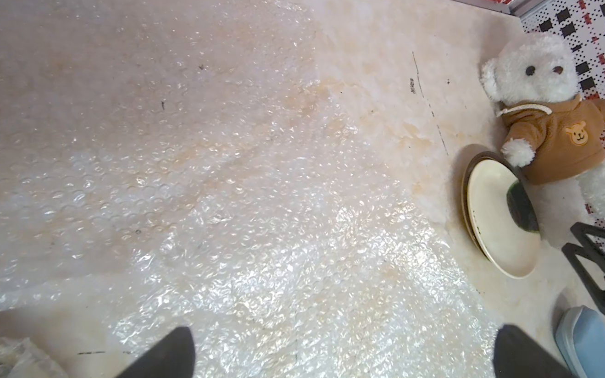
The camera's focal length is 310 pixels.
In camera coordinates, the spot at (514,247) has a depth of 41 cm.
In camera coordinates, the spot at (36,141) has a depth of 23 cm.
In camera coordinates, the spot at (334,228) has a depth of 31 cm.
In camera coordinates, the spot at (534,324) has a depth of 41 cm.
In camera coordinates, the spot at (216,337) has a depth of 25 cm.
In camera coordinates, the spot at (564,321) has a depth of 42 cm.
